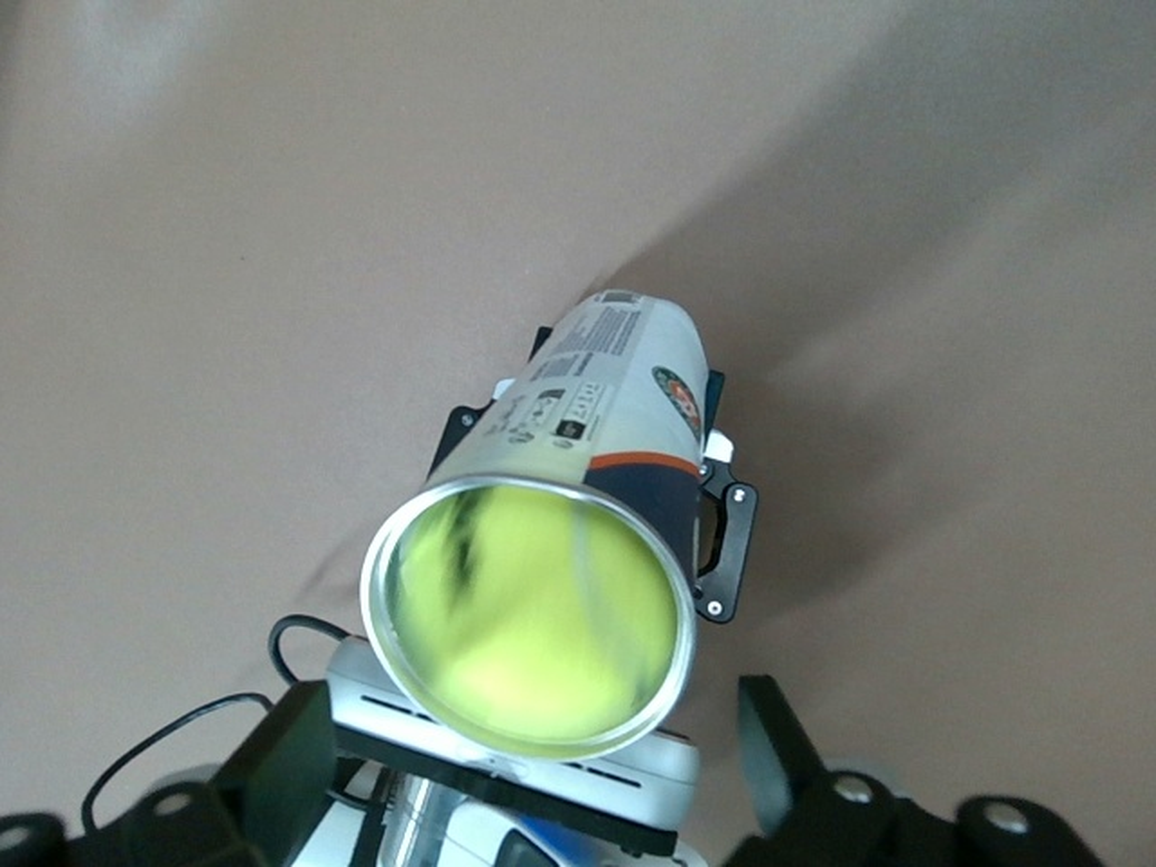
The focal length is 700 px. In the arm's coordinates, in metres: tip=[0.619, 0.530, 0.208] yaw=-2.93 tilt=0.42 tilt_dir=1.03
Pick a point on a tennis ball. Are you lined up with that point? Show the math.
Tennis ball: at (531, 613)
Where the gripper would land: (548, 665)
Offset right in the image ≈ -0.006 m
Offset up in the image ≈ 0.012 m
Image right, in the arm's axes = (cos(yaw), sin(yaw)) = (cos(-2.93), sin(-2.93)) = (-0.978, -0.210)
Image up, in the arm's axes = (-sin(yaw), cos(yaw)) = (0.210, -0.978)
Move = offset right × image right + offset up × image up = -0.006 × (-0.978, -0.210) + 0.012 × (0.210, -0.978) = (0.008, -0.010) m
Goal = tip + move = (0.619, 0.530) + (0.008, -0.010) = (0.627, 0.520) m
Length of the move = √(0.008² + (-0.010)²) = 0.013 m
Lined up (within 0.02 m)? 0.013 < 0.02, so yes
